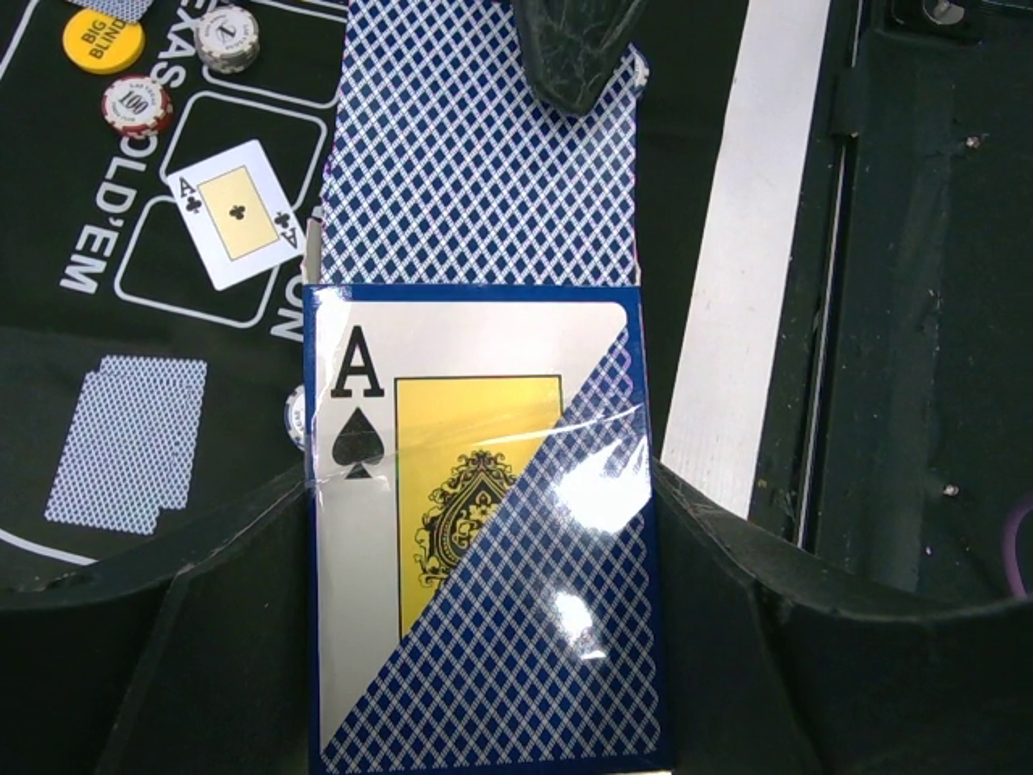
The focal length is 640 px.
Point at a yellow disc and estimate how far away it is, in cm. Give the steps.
Position in the image: (102, 44)
Edge pixels: (63, 33), (139, 55)
Apparent size = sqrt((139 - 63)^2 + (55 - 33)^2) = 79 px
Actual size: about 5.3 cm
Distance from the camera = focal length * actual size / apparent size = 640 * 5.3 / 79 = 42.9 cm
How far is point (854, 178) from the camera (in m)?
0.42
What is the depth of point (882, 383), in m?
0.39
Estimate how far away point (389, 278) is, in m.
0.12
